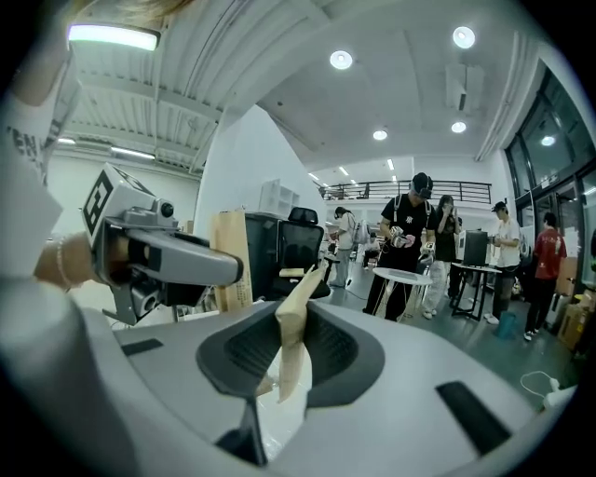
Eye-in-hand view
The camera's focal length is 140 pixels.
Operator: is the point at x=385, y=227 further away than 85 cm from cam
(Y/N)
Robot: Y
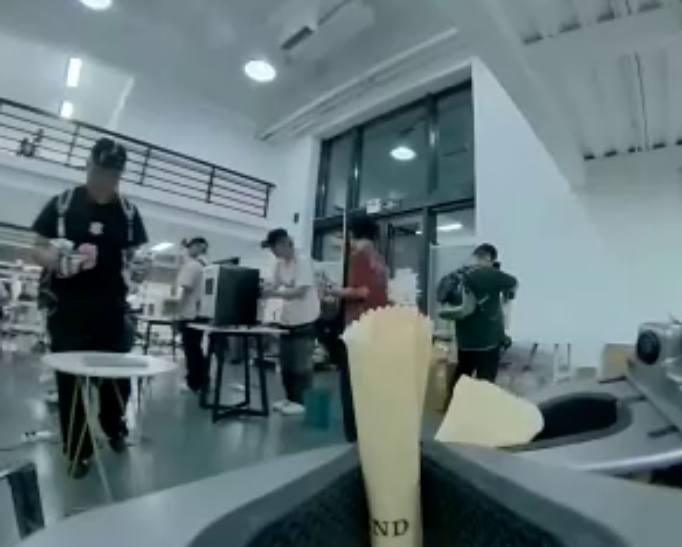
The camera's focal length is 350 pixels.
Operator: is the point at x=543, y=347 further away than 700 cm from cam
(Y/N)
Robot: N
